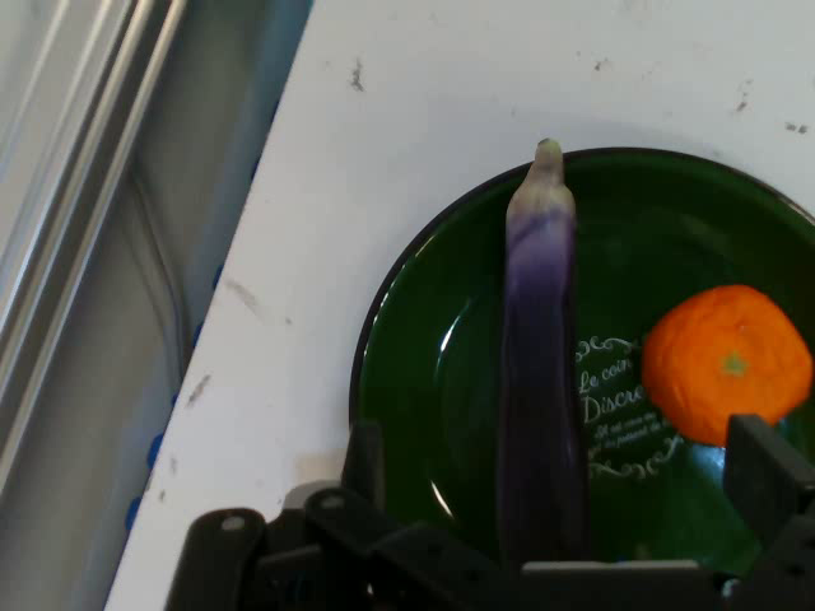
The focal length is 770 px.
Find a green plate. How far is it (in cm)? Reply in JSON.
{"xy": [675, 225], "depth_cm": 35.0}
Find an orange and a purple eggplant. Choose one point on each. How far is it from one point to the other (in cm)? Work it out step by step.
Orange: pixel (726, 355), depth ≈ 29.6 cm
Purple eggplant: pixel (541, 483), depth ≈ 31.1 cm
Gap in the image plane ≈ 8.5 cm
Depth gap = 31.1 - 29.6 = 1.5 cm
Straight-line distance = √(gap in the image plane² + depth gap²) = √(8.5² + 1.5²) = 8.6 cm
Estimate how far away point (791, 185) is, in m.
0.351
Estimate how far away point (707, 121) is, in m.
0.367
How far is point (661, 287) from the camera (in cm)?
35.1
